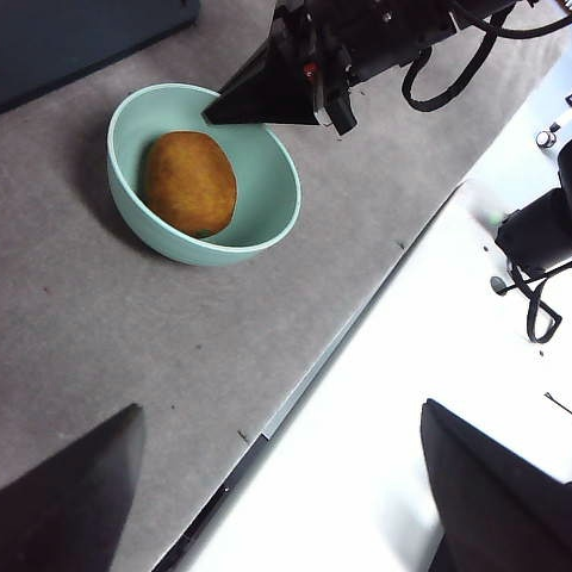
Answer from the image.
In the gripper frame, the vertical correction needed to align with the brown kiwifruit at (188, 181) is 1.7 cm up.
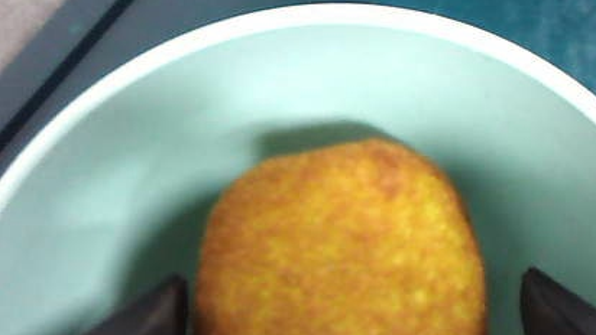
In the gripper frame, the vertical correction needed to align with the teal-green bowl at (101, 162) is 2.7 cm up.
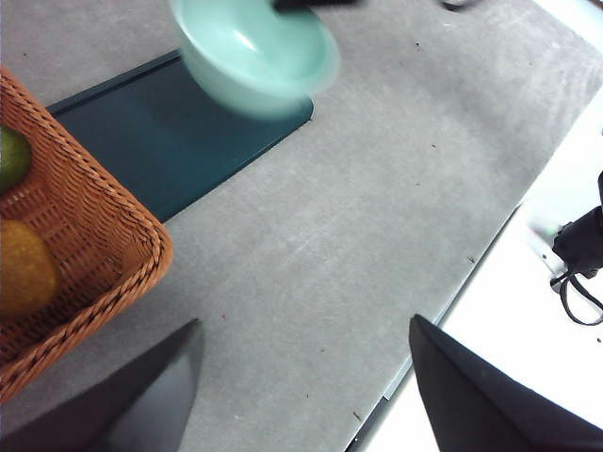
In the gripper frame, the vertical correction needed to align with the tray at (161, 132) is 0.7 cm up.
